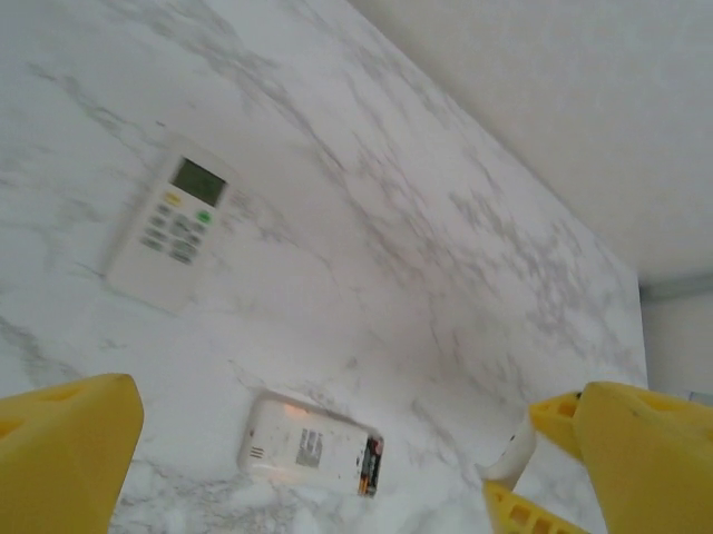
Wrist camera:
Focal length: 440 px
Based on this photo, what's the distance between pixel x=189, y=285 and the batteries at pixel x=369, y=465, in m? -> 0.209 m
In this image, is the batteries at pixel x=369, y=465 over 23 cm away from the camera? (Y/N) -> Y
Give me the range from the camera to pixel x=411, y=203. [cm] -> 51.3 cm
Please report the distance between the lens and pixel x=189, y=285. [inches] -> 12.4 in
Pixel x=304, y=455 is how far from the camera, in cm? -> 32.8 cm
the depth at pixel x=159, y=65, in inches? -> 14.3 in
